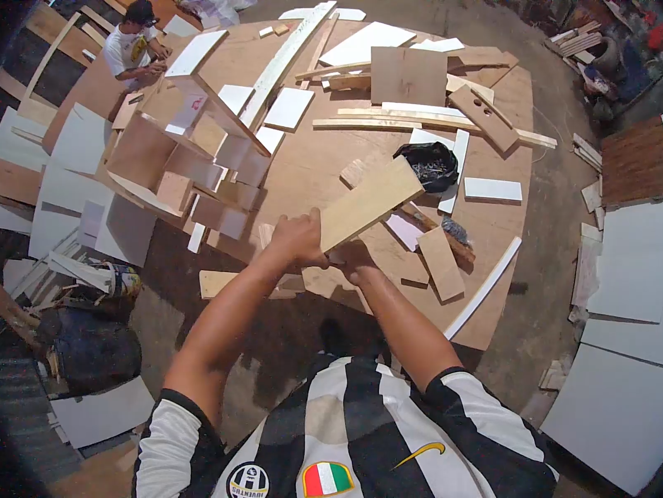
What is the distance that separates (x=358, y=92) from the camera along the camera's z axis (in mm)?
806

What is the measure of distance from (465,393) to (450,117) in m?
0.83

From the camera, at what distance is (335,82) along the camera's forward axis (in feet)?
2.57

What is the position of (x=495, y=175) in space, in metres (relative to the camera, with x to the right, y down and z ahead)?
(0.533, -0.239, 0.681)

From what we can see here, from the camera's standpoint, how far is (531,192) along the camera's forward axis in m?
1.16

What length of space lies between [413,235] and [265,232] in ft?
1.39

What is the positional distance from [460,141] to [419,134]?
0.14 metres

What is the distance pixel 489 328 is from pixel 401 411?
0.55m

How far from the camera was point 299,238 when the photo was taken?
479 millimetres

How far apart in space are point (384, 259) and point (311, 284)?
0.23 meters

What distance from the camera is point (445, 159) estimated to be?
2.286 feet

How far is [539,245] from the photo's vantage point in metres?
1.16

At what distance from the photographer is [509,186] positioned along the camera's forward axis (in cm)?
67.3

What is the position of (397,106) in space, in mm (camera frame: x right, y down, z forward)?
(225, -496, 769)

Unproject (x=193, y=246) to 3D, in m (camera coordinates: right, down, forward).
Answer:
(-0.514, -0.007, 0.845)

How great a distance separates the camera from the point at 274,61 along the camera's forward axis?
34.60 inches

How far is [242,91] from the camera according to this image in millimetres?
590
